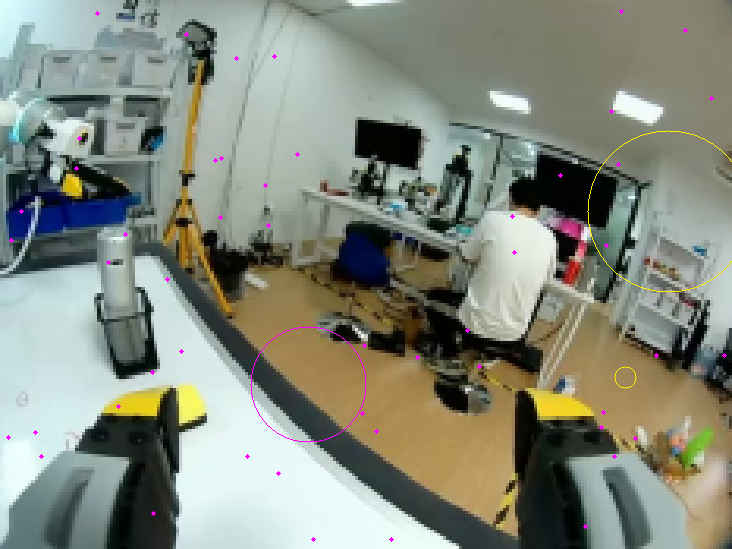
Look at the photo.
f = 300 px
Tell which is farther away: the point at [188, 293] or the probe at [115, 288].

The point at [188, 293].

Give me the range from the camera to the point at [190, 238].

1.78 m.

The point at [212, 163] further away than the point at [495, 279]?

Yes.

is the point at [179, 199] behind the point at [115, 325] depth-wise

Yes.

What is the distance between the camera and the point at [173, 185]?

2.07 m.

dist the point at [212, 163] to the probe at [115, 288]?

2.49 m.

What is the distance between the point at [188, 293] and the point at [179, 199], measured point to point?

1.71 m.

